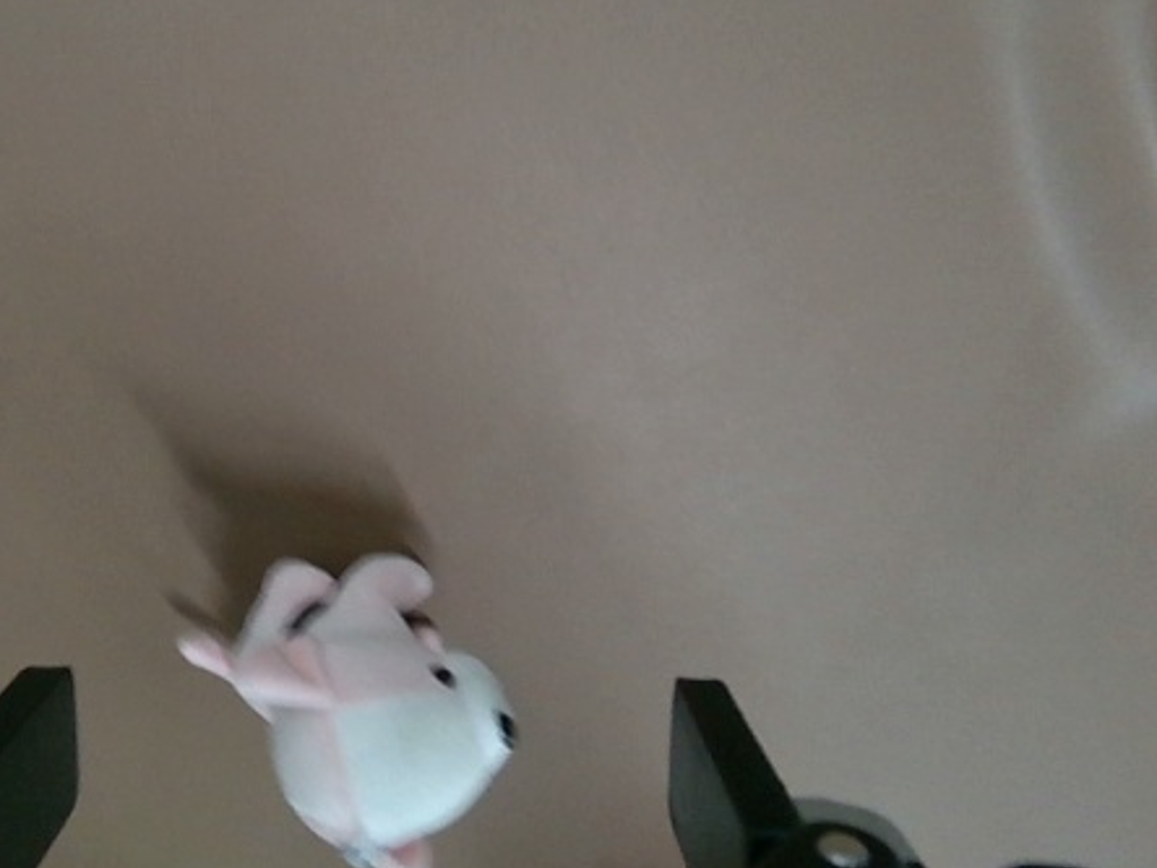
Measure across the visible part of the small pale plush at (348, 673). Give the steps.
True size ≈ 16.6 cm
Edges: (274, 569), (452, 819)
Apparent size = sqrt((452 - 274)^2 + (819 - 569)^2) = 307 px
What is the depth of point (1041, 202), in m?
0.52
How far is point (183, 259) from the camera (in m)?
0.51
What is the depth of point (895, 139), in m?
0.51
